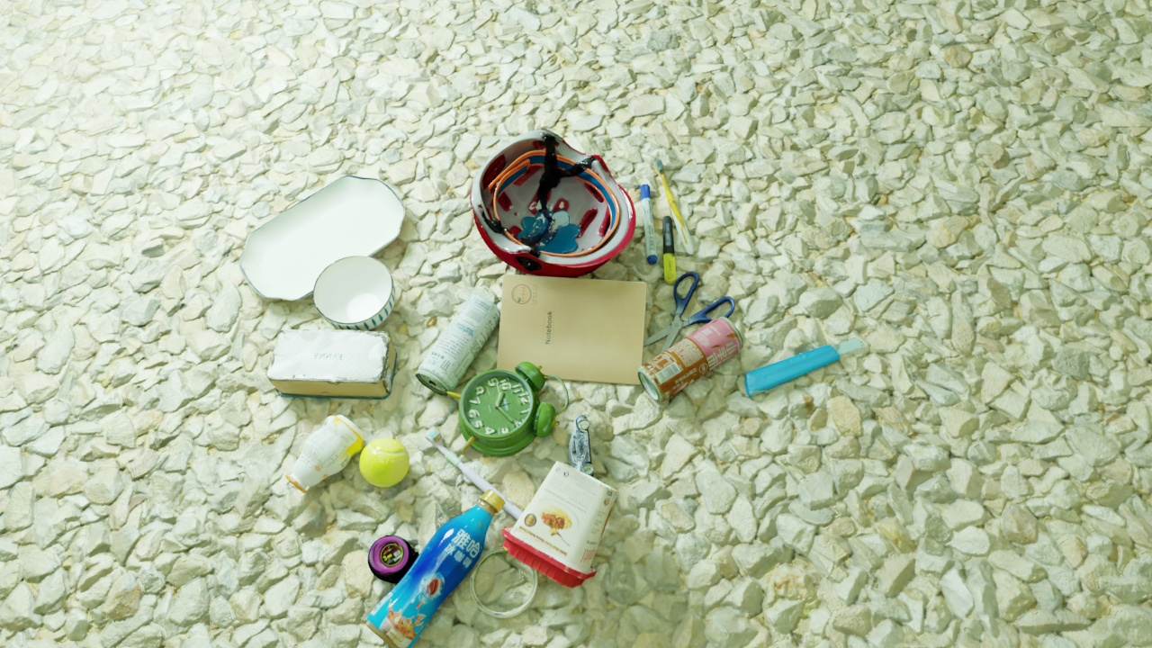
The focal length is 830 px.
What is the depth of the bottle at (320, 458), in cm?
110.5
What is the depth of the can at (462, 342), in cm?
118.0
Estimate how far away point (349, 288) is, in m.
1.186
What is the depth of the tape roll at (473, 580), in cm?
103.9
